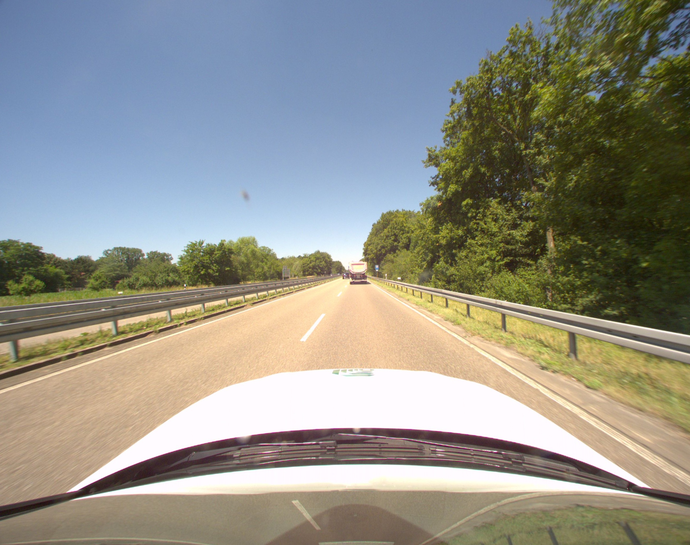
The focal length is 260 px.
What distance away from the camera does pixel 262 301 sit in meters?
15.1

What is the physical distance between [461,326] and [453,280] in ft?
32.4

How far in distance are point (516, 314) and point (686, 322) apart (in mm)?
2726

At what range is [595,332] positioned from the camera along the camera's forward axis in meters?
3.84

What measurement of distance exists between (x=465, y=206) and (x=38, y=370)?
1615 centimetres

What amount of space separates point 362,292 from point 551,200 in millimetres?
14290

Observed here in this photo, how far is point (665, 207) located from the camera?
5290 mm

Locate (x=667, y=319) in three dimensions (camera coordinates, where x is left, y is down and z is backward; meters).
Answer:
(-6.10, 0.92, -4.96)

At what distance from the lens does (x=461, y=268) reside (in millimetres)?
14376

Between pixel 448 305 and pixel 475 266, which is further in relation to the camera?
pixel 475 266

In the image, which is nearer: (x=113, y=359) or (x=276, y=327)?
(x=113, y=359)

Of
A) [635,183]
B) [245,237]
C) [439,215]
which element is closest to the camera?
[635,183]

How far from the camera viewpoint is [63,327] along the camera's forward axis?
215 inches

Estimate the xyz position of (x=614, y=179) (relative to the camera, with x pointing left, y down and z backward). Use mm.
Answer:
(-6794, -2310, -6633)

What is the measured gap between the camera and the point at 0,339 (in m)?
4.51

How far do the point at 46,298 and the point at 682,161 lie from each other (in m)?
32.6

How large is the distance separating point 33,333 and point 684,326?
39.9 feet

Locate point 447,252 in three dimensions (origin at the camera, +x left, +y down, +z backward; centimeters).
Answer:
(-633, -118, -1668)

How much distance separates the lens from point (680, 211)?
5089 millimetres

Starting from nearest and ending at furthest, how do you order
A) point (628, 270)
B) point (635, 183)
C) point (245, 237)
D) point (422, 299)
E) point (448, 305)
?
1. point (635, 183)
2. point (628, 270)
3. point (448, 305)
4. point (422, 299)
5. point (245, 237)

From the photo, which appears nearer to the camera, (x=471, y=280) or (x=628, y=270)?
(x=628, y=270)

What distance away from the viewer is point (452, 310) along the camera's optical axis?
9.06 meters

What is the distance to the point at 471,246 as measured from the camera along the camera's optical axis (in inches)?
548
